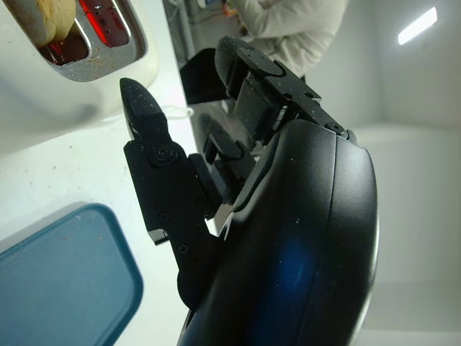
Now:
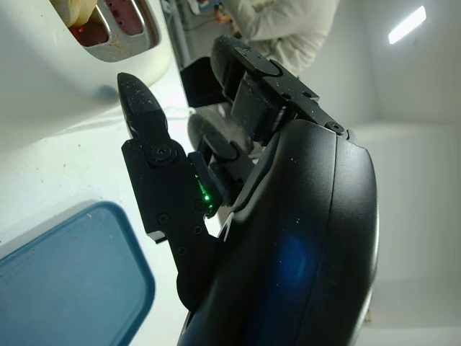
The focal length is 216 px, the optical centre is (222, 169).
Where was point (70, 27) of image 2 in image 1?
[48, 44]
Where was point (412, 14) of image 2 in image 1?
[423, 15]
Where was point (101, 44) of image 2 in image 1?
[79, 61]
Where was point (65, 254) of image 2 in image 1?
[52, 256]
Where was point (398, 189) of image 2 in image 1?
[399, 193]
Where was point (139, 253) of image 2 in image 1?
[128, 254]
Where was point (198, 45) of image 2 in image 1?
[203, 38]
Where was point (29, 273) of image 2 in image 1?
[15, 274]
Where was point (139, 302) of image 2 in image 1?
[127, 302]
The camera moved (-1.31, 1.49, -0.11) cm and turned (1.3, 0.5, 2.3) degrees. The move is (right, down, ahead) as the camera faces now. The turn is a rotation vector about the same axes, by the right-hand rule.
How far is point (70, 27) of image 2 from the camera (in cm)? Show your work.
Same point in image 1: (48, 44)
Lens distortion: too large to triangulate
Depth ≈ 10.6 cm
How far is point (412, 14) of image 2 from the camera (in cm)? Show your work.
Same point in image 1: (423, 15)
Lens distortion: too large to triangulate
Depth ≈ 235.1 cm
